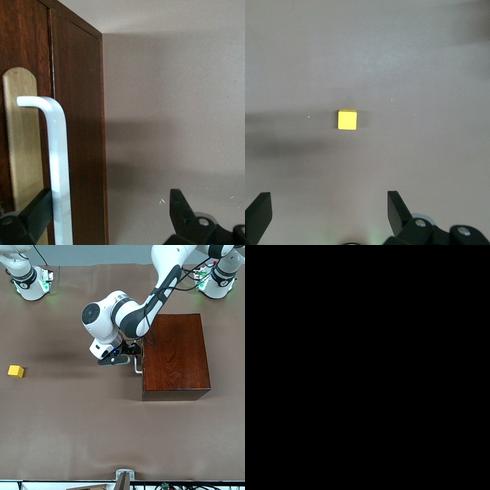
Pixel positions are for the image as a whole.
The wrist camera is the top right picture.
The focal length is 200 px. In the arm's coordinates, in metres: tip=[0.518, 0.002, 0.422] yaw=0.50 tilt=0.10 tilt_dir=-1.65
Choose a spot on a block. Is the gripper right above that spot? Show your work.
Block: pixel (346, 120)
Going straight down, the gripper lands at: (344, 117)
Error right in the picture: about 0.006 m
Error up in the picture: about -0.006 m
Picture right, in the arm's axes = (cos(yaw), sin(yaw)) = (cos(0.50), sin(0.50)) = (0.878, 0.479)
Picture up, in the arm's axes = (-sin(yaw), cos(yaw)) = (-0.479, 0.878)
Move = error right * picture right + error up * picture up = 0.006 * (0.878, 0.479) + (-0.006) * (-0.479, 0.878) = (0.008, -0.002) m
Goal = tip + move = (0.518, 0.002) + (0.008, -0.002) = (0.526, 0.000) m
Length of the move = sqrt(0.008^2 + (-0.002)^2) = 0.008 m
Lined up (within 0.02 m)? 0.008 < 0.02, so yes
